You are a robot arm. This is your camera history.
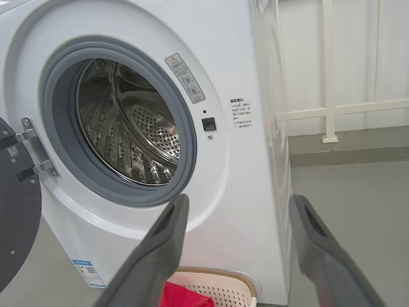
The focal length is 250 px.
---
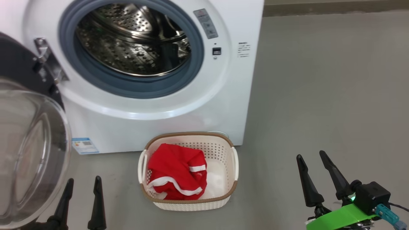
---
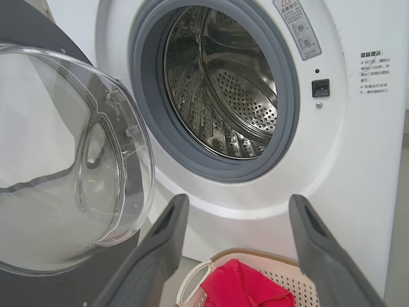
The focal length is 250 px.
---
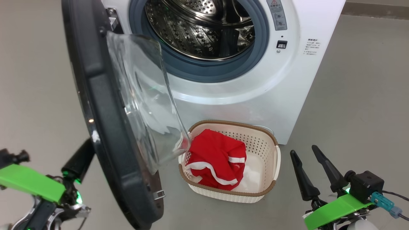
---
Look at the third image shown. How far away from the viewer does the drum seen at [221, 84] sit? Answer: 29.3 inches
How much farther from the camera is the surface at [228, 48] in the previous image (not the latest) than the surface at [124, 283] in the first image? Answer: 25.0 inches
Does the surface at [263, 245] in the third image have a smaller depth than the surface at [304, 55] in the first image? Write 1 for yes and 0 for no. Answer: 1
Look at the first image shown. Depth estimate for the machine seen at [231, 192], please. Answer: 18.1 inches
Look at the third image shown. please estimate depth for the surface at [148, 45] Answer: 18.7 inches
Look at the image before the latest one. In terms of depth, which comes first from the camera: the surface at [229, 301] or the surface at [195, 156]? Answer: the surface at [229, 301]
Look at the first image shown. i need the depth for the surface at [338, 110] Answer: 43.8 inches
